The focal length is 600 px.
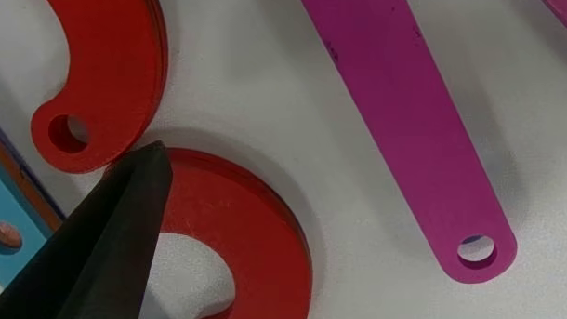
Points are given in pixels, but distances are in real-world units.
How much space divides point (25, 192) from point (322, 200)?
0.07 m

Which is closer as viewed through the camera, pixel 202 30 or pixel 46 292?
pixel 46 292

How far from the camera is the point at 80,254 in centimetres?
9.4

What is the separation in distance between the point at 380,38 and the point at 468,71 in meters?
0.03

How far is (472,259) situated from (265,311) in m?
0.06

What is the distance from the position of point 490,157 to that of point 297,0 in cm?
6.0

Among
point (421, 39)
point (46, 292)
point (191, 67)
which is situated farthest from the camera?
point (191, 67)

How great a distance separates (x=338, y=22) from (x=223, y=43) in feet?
0.10

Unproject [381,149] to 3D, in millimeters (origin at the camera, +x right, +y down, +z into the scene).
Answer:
(23, -2, 137)

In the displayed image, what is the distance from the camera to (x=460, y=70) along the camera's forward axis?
138mm

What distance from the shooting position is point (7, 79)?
156 mm

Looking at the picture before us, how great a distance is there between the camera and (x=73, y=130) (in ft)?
0.52

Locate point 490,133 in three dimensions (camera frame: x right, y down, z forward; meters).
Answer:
(0.051, -0.006, 0.142)

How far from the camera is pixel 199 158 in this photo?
0.15 meters

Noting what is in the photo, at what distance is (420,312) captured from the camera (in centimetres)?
16.4

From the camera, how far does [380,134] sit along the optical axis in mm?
136

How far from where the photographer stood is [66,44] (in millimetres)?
150

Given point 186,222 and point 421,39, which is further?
point 186,222

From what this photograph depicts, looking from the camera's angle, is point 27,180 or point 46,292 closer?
point 46,292

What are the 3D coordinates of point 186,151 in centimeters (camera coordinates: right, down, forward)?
(-2.3, -0.2, 15.4)

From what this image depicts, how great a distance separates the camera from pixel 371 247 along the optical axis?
159 millimetres

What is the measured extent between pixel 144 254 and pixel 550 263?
0.347 feet

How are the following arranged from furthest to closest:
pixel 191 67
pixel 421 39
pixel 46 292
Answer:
pixel 191 67, pixel 421 39, pixel 46 292
